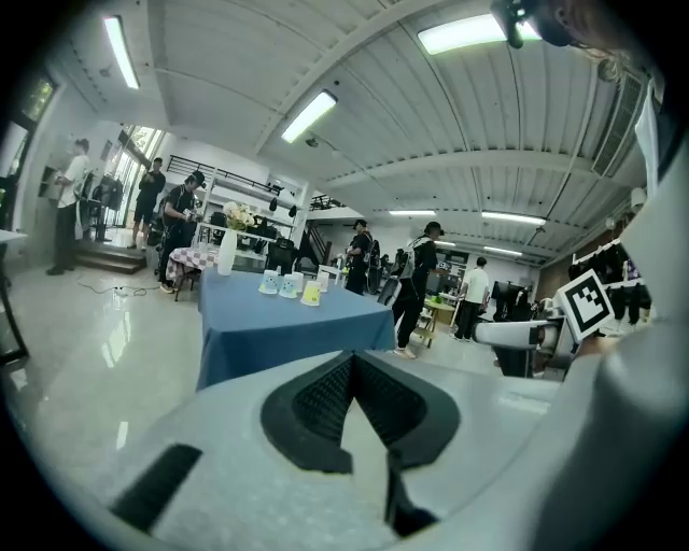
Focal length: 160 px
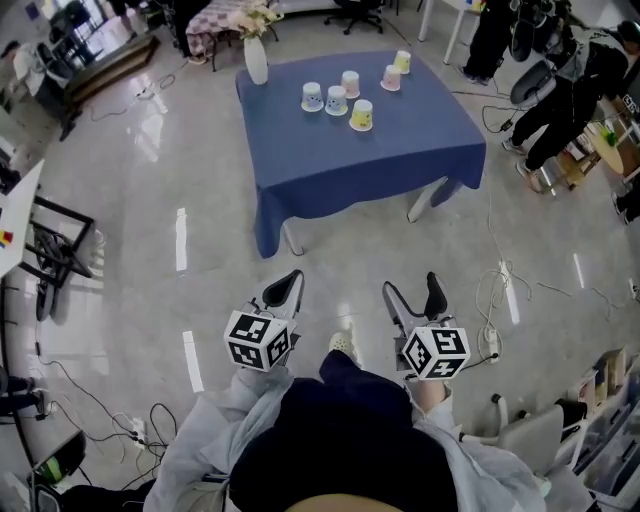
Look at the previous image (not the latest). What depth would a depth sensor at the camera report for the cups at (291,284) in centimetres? 62
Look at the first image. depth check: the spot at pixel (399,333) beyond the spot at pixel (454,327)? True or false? False.
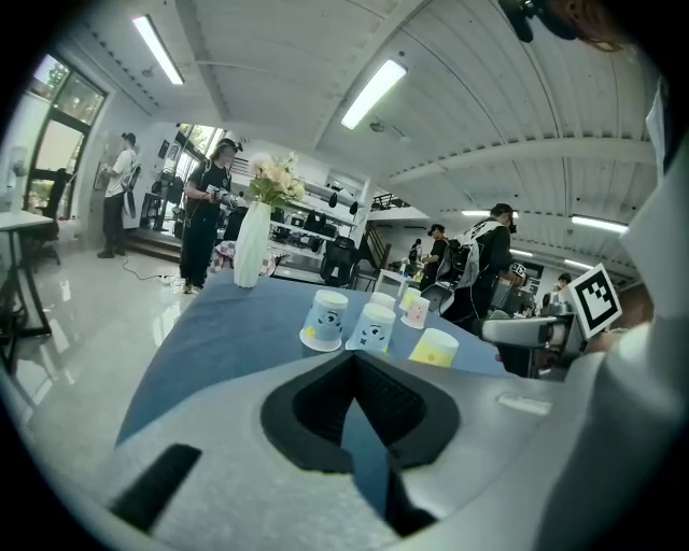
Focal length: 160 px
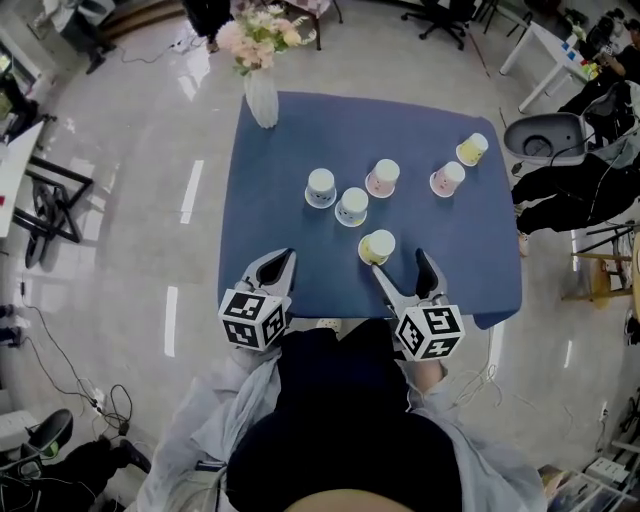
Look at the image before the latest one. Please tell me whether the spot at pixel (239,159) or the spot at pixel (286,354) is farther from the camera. spot at pixel (239,159)
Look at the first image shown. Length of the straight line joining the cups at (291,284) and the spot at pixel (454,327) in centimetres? 437
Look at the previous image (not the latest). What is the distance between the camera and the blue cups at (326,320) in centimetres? 24
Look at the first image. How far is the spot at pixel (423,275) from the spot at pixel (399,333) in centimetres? 73
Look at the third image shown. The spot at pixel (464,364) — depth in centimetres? 29
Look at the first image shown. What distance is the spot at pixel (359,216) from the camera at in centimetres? 560
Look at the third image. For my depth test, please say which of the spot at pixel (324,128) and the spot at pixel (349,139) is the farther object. spot at pixel (349,139)
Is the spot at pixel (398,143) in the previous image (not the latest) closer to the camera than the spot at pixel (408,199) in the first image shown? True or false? True.
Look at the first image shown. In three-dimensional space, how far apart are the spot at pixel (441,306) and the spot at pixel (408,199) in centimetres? 303
